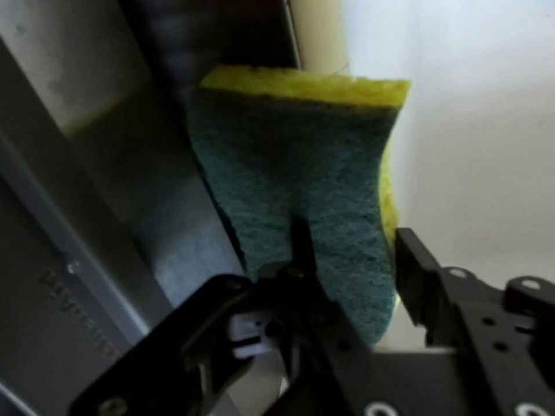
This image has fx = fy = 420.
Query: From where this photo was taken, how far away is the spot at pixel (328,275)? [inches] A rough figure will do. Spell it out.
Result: seven inches
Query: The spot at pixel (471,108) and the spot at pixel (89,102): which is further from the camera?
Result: the spot at pixel (471,108)
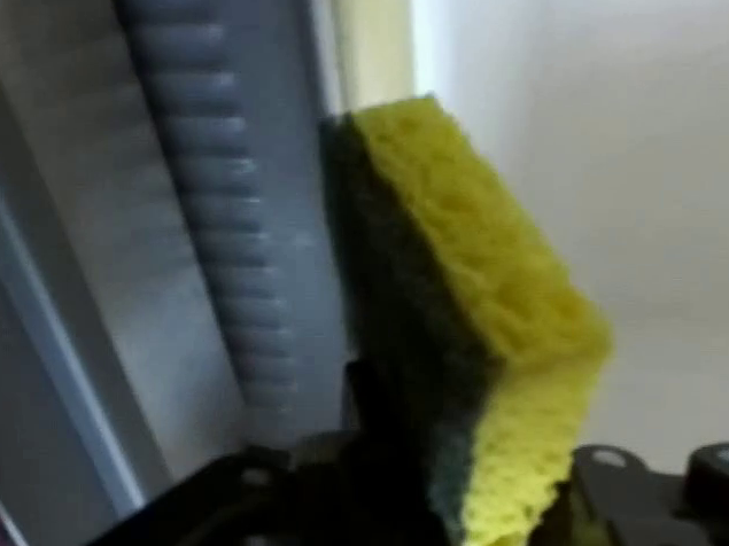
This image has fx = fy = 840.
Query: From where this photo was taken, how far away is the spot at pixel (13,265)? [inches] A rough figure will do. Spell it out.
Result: seven inches
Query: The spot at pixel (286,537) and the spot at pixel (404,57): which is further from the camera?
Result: the spot at pixel (404,57)
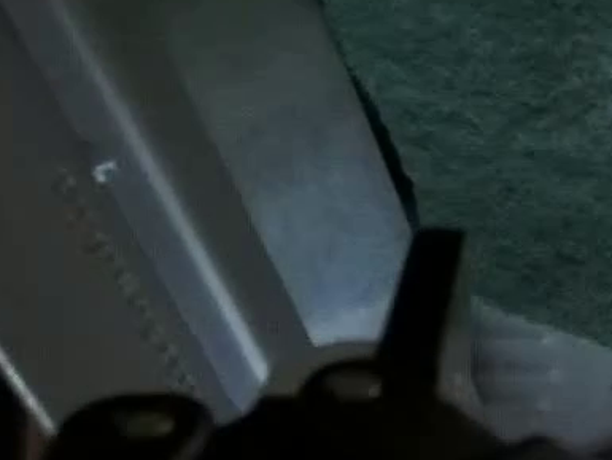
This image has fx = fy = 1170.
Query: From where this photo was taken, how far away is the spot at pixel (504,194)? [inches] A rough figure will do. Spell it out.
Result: nine inches
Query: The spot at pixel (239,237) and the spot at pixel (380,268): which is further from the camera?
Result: the spot at pixel (380,268)
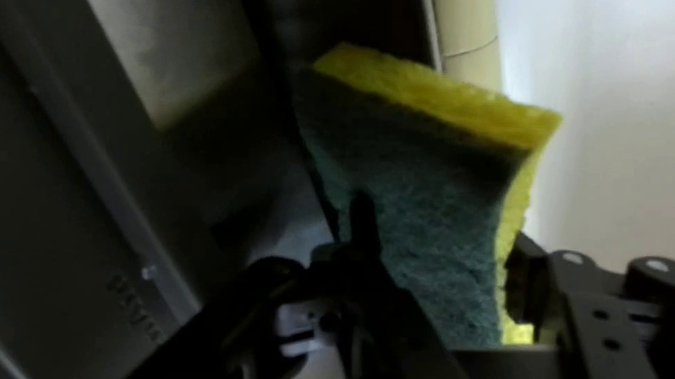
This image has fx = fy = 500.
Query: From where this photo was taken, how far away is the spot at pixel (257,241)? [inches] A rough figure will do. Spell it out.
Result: six inches
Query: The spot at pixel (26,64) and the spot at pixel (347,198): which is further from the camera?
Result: the spot at pixel (347,198)
